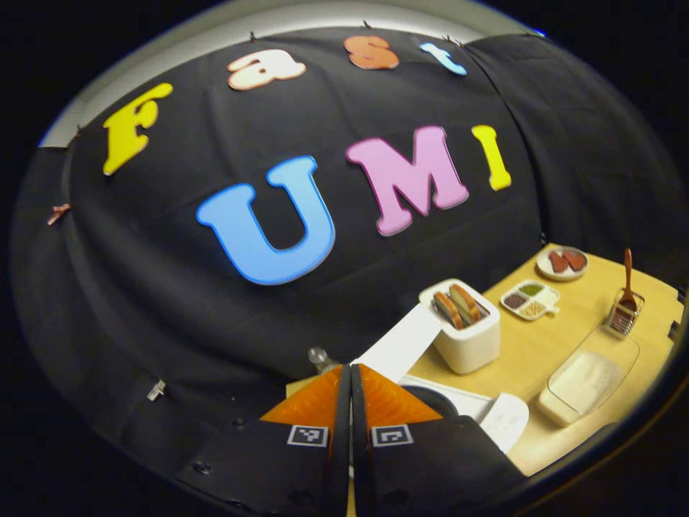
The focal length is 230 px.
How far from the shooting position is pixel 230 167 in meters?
0.487

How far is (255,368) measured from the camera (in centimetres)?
60.4

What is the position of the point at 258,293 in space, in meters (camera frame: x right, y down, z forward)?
(-0.223, 0.102, 0.561)

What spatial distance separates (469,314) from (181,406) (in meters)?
0.926

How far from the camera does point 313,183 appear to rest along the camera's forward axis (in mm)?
547

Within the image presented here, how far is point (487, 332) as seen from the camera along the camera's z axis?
1.166 ft

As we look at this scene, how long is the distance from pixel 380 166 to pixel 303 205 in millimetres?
237

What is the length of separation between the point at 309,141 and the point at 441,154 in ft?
1.257

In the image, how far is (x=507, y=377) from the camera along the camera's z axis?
0.325 metres

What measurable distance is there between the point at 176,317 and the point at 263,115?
0.671m

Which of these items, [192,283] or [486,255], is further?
[486,255]

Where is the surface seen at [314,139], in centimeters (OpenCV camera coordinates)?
(-7.8, -35.3, 52.3)

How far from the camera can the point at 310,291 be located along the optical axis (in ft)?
1.947

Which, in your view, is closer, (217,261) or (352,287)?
(217,261)

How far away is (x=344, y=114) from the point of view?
518 mm

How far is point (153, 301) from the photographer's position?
0.472 m

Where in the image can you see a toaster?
[463,327]
